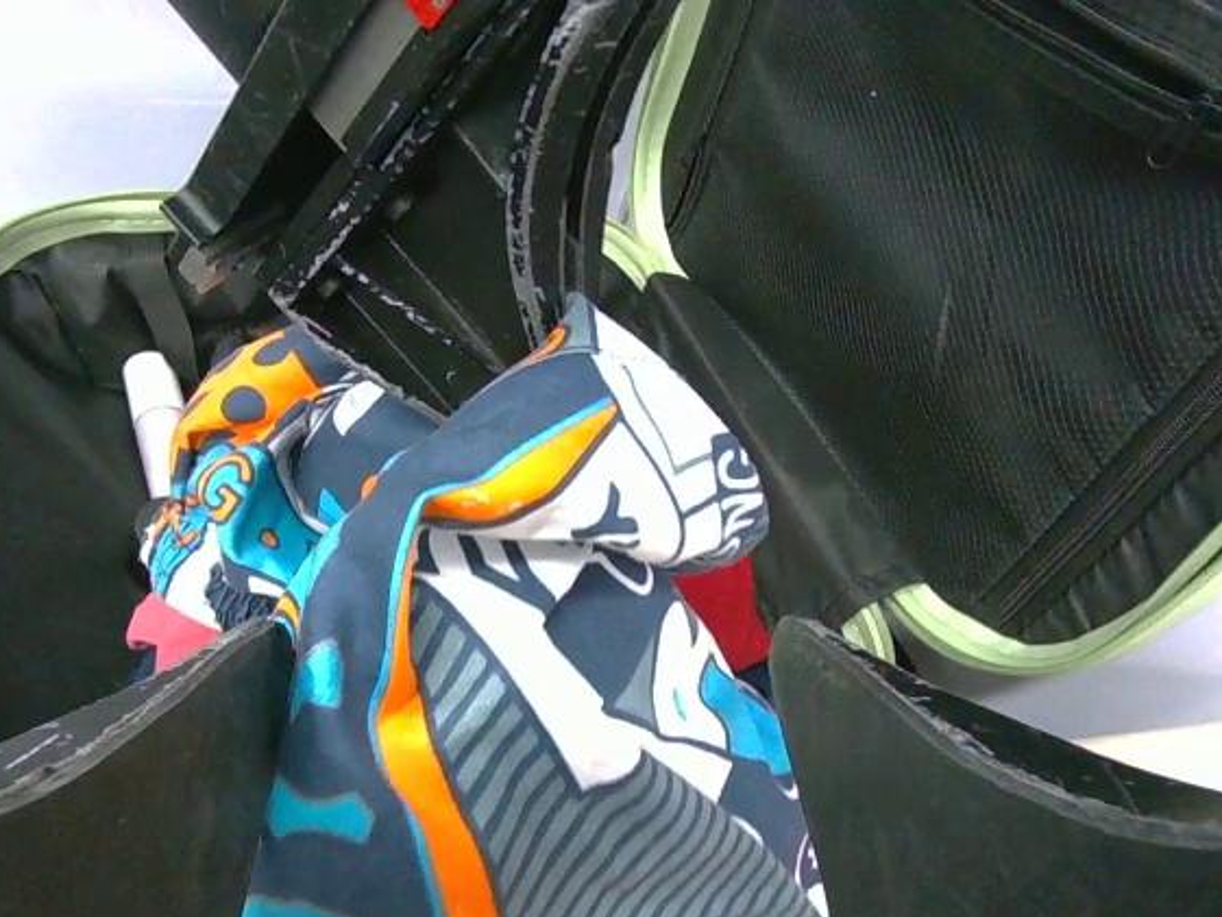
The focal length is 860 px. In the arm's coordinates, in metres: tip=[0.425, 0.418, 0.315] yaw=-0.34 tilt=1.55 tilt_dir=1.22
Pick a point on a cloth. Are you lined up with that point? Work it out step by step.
Cloth: pixel (536, 839)
Spot straight below the gripper: (527, 643)
Error right in the picture ≈ 0.006 m
Error up in the picture ≈ -0.028 m
Picture right, in the arm's axes = (cos(yaw), sin(yaw)) = (cos(-0.34), sin(-0.34)) = (0.943, -0.333)
Picture up, in the arm's axes = (-sin(yaw), cos(yaw)) = (0.333, 0.943)
Move = error right · picture right + error up · picture up = 0.006 · (0.943, -0.333) + (-0.028) · (0.333, 0.943) = (-0.004, -0.028) m
Target = tip + move = (0.425, 0.418) + (-0.004, -0.028) = (0.421, 0.390) m
Distance to move = √((-0.004)² + (-0.028)²) = 0.028 m
Lined up (within 0.02 m)? 0.028 ≥ 0.02, so no
